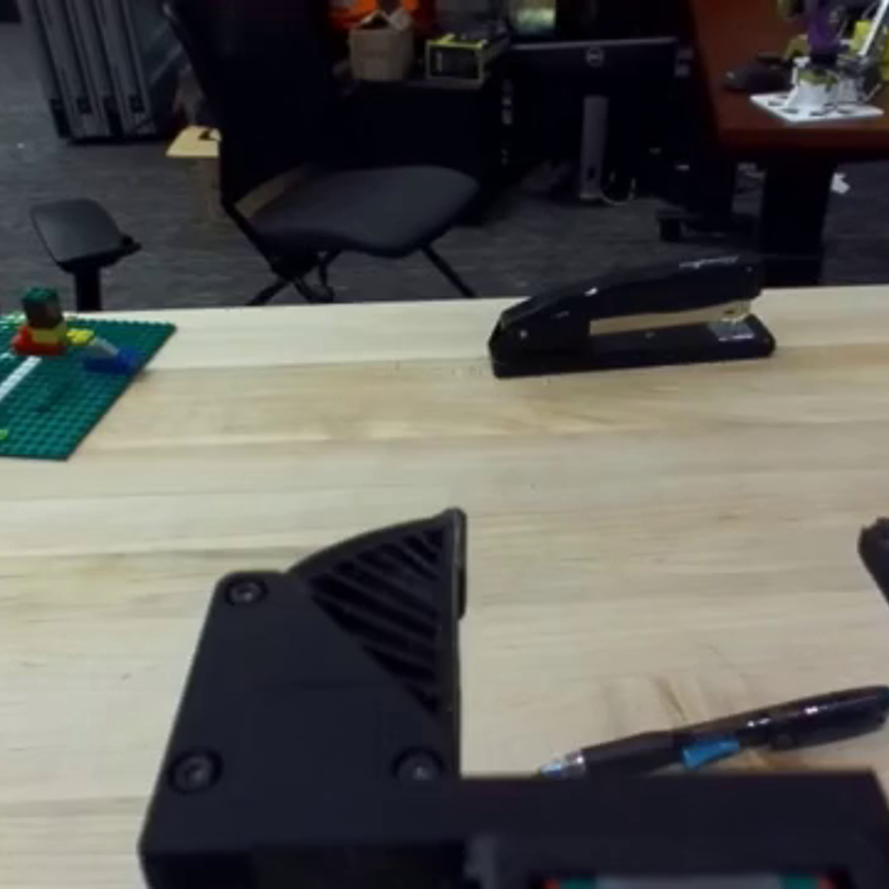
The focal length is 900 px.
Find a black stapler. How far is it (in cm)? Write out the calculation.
Pixel: (648, 317)
Endpoints: (495, 331), (748, 306)
Size in pixels = sqrt((748 - 495)**2 + (331 - 306)**2) = 254 px
Actual size ~ 15.8 cm
Distance = focal length * actual size / size in pixels = 900 * 15.8 / 254 = 56.0 cm
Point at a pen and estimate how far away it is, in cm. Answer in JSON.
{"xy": [840, 714], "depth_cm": 33.1}
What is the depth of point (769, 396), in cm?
50.9
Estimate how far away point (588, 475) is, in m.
0.458
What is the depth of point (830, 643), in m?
0.371
